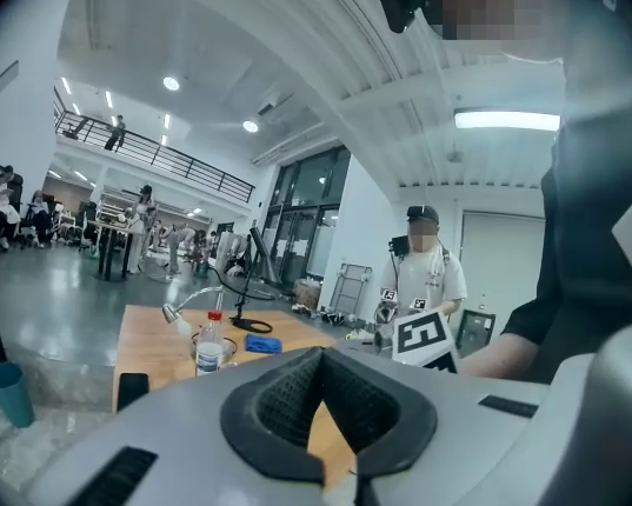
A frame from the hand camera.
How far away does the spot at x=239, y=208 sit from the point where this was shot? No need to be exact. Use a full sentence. The spot at x=239, y=208 appears at a camera distance of 595 centimeters.
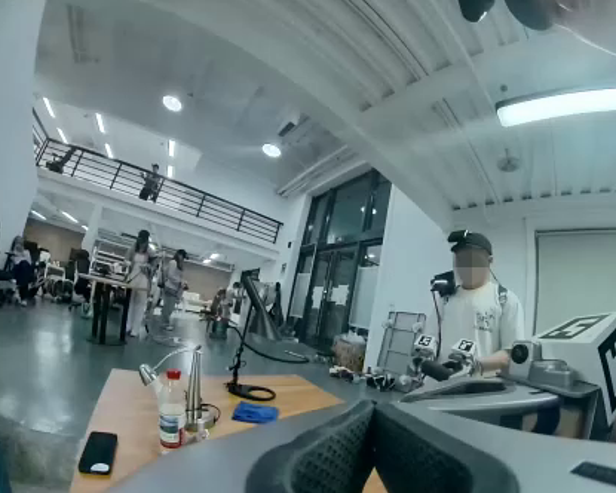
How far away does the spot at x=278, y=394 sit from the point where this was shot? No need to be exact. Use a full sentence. The spot at x=278, y=394 appears at a camera distance of 94 centimeters.
